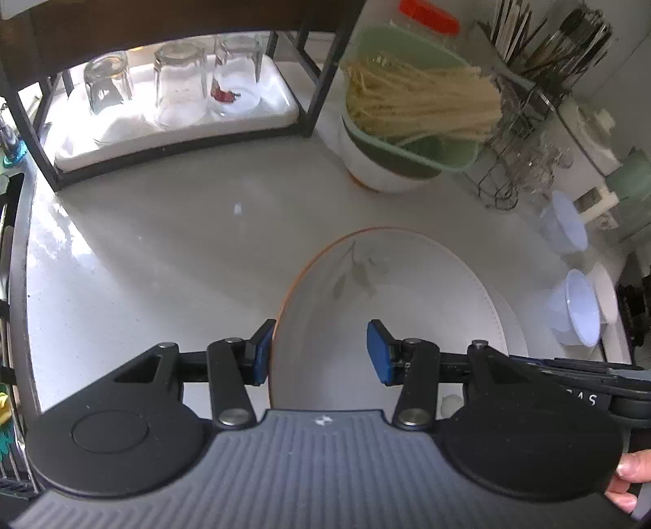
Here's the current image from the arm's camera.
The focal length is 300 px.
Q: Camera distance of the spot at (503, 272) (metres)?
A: 0.339 metres.
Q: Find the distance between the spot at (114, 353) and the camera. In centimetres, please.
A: 18.1 centimetres.
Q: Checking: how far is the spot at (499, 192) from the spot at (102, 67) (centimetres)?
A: 52.8 centimetres.
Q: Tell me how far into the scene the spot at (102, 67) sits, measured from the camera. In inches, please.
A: 7.4 inches.
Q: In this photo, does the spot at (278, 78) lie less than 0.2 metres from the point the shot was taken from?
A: No.
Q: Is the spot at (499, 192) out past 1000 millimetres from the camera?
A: No.
